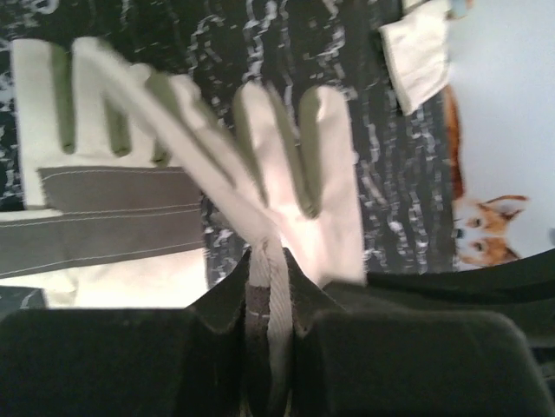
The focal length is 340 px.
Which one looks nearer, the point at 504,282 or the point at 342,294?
the point at 504,282

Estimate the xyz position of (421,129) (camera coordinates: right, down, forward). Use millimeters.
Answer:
(244, -133, 545)

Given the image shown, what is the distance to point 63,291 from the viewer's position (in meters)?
0.248

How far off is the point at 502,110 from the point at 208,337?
702 mm

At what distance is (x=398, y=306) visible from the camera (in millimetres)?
171

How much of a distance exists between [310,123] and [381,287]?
0.104 meters

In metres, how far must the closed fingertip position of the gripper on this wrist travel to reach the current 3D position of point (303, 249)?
0.051

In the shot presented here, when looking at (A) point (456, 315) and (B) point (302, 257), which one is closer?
(A) point (456, 315)

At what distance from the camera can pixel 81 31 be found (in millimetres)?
266

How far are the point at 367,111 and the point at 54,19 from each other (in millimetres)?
365

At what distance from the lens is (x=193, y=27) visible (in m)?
0.320

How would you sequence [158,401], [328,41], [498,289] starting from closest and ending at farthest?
[158,401] < [498,289] < [328,41]

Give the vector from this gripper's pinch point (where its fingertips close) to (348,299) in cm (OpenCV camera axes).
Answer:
(4.3, 2.9, 3.7)

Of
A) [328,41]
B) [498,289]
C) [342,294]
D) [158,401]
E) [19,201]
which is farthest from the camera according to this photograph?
[328,41]

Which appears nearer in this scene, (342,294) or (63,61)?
(342,294)

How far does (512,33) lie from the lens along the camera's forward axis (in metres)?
0.552

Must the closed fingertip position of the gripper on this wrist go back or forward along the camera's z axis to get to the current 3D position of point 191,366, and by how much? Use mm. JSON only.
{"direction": "back", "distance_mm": 113}

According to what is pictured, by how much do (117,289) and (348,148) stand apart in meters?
0.206

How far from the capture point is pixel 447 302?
0.543ft

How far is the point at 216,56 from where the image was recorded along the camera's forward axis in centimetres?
33.4

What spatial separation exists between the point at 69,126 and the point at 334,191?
0.203 m

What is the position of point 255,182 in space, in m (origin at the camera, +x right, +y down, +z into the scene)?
(-0.009, -0.017, 0.194)

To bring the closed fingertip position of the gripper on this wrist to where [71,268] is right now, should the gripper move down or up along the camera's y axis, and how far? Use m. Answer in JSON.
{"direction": "down", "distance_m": 0.024}

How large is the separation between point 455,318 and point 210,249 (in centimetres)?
30.9

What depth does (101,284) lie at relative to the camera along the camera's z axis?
261mm

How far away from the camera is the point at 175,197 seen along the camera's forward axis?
301mm

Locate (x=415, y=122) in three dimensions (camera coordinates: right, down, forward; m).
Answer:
(0.229, -0.140, 0.535)
